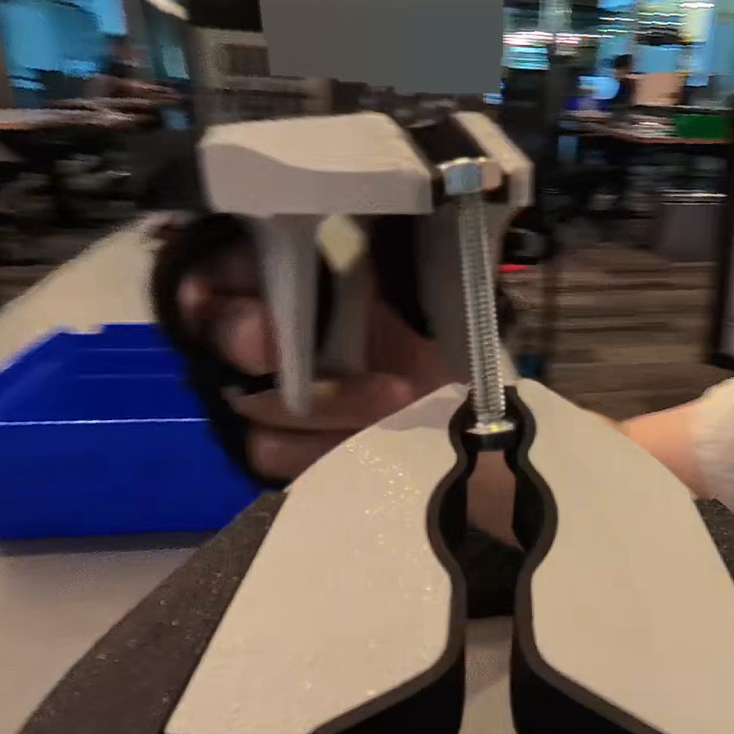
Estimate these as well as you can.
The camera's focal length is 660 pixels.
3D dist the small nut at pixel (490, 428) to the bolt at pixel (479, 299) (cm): 2.3
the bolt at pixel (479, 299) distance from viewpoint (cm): 10.4
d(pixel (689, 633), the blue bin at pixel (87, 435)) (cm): 47.8
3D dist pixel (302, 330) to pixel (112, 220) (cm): 582.0
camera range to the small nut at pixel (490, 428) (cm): 11.2
